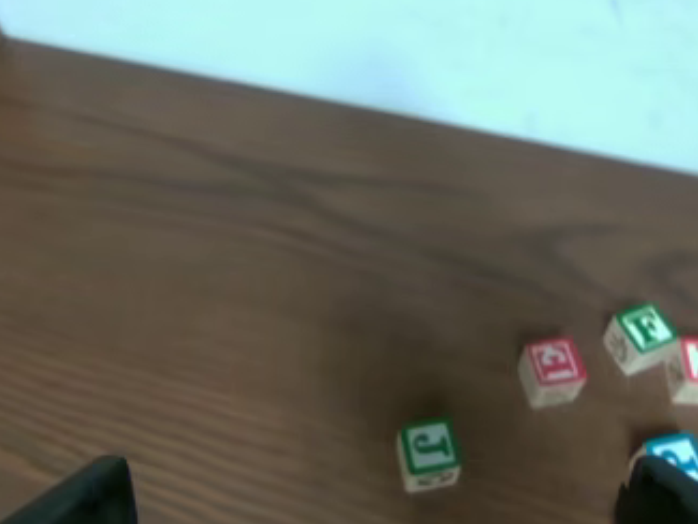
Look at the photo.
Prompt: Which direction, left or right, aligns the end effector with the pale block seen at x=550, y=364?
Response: right

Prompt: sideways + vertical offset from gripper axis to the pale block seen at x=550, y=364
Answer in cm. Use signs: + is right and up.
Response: [10.8, -17.5]

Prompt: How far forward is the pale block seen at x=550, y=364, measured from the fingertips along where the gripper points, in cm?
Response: 27.8

